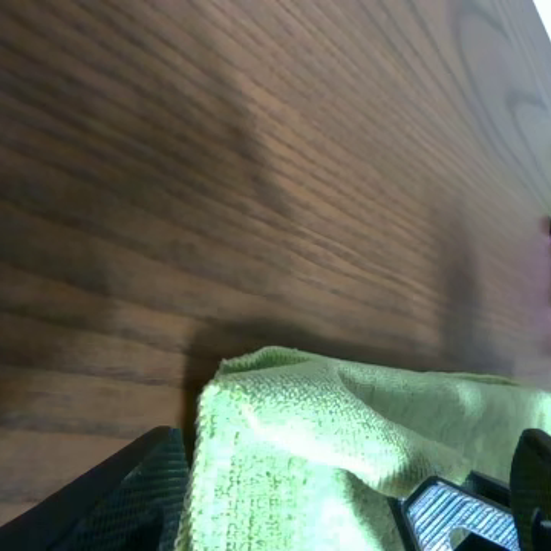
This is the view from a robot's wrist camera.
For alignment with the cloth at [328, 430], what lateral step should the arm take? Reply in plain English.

0.4 cm to the left to line up with the cloth at [328, 430].

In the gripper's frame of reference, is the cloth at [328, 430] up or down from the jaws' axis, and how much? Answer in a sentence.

The up/down move of the end effector in its own frame that lines it up with the cloth at [328, 430] is 3.3 cm down.

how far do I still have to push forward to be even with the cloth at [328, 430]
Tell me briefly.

Estimated 4.0 cm.

